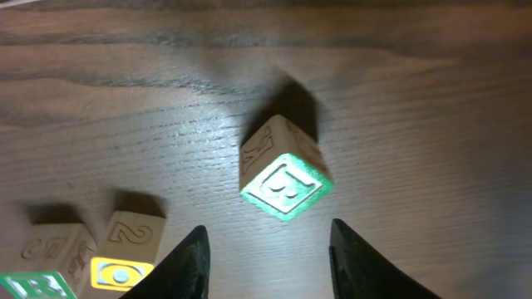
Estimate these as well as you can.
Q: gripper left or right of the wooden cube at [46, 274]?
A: right
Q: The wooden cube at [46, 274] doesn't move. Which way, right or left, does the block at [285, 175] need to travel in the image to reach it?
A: left
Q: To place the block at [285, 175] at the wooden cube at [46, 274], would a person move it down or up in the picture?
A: down
